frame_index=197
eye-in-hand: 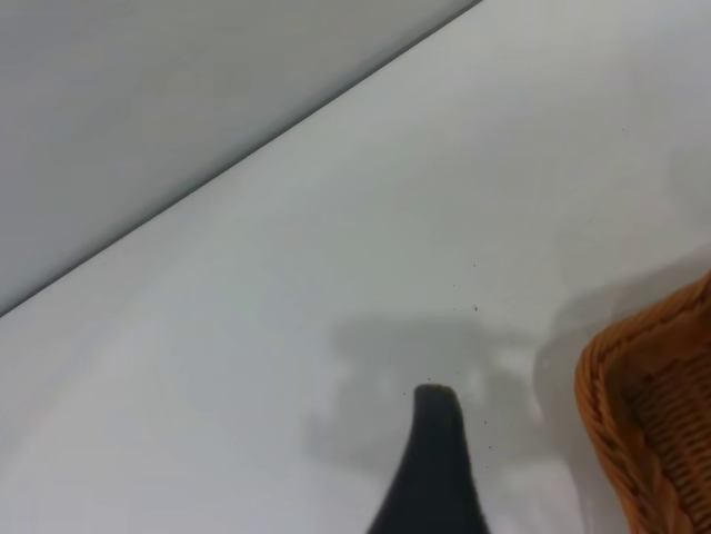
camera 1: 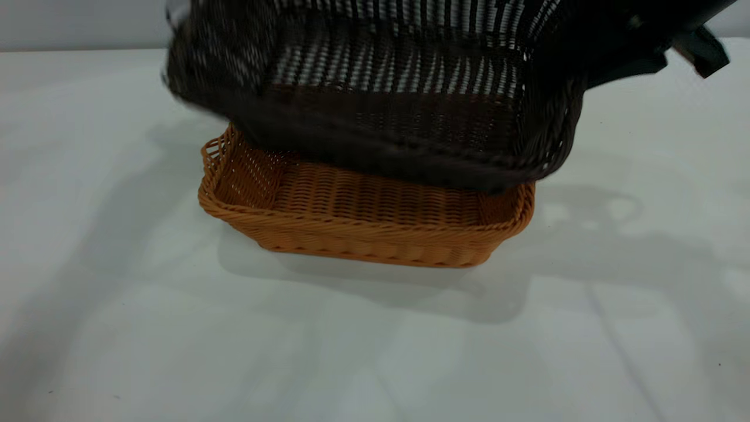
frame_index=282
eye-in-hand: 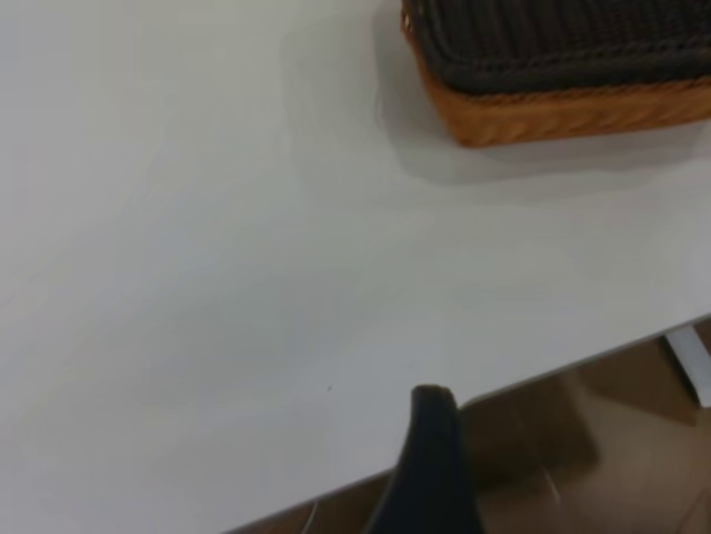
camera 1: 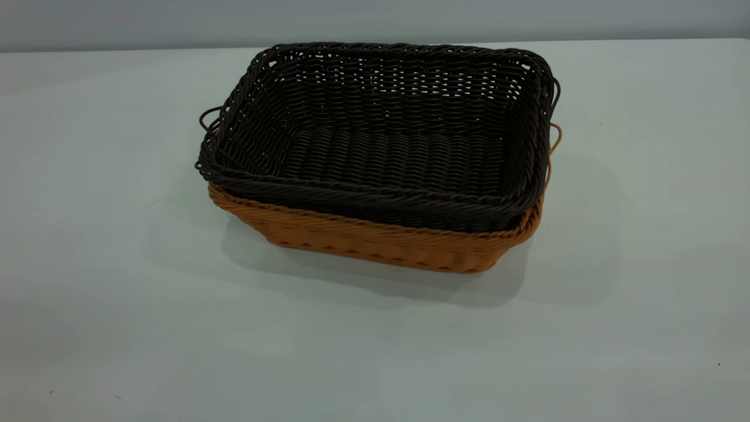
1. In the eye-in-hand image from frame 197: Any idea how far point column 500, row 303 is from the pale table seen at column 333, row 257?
11.7 cm
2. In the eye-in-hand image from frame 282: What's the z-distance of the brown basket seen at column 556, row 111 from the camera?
50.2 cm
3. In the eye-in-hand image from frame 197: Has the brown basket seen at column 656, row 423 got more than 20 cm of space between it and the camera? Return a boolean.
true
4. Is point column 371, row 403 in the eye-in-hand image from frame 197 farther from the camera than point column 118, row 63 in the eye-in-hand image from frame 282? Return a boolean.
false
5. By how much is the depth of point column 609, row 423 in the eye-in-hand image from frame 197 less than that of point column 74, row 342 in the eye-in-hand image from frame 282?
14.2 cm
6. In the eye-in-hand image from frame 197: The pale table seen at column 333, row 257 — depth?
47.2 cm
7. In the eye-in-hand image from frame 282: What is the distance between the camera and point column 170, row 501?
45.1 cm
